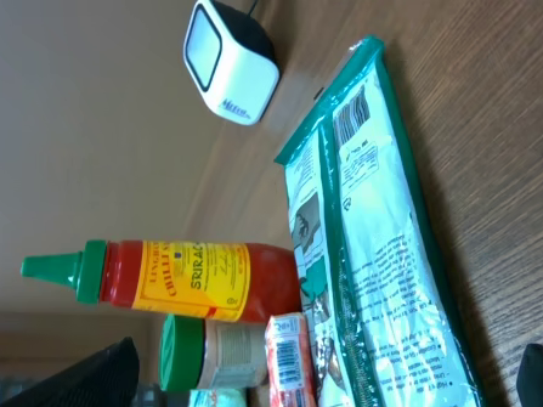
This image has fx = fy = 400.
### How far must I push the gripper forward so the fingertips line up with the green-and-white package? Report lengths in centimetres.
6 cm

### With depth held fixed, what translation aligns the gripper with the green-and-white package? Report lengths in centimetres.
3 cm to the right and 7 cm down

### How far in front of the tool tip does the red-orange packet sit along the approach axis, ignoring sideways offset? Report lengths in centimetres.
9 cm

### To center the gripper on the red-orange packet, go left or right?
left

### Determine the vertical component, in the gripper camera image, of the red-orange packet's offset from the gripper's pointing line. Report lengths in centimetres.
12 cm down

